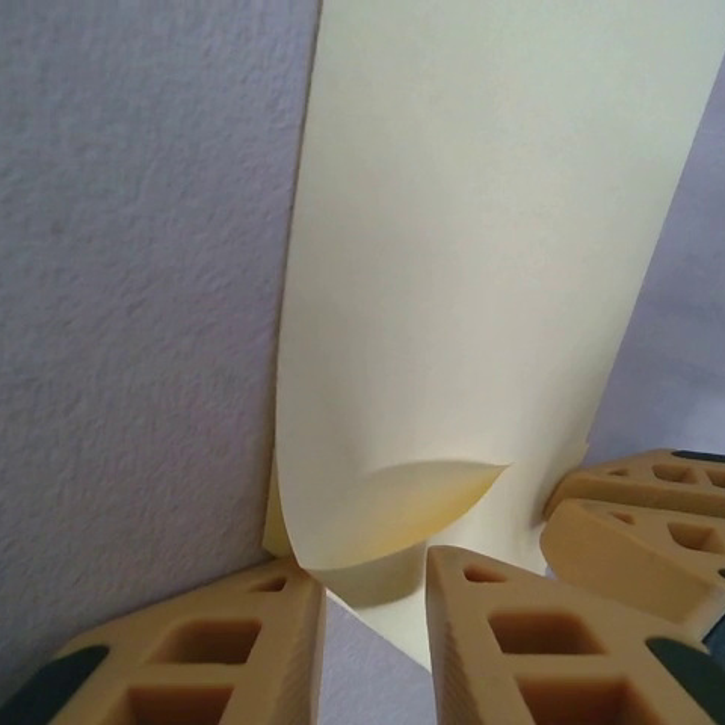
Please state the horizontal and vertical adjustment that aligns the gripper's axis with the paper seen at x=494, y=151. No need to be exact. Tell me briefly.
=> Move the gripper 2 centimeters right and 6 centimeters up.
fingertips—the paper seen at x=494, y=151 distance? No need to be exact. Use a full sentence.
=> From the end effector fingertips to the paper seen at x=494, y=151 it is 7 centimeters.
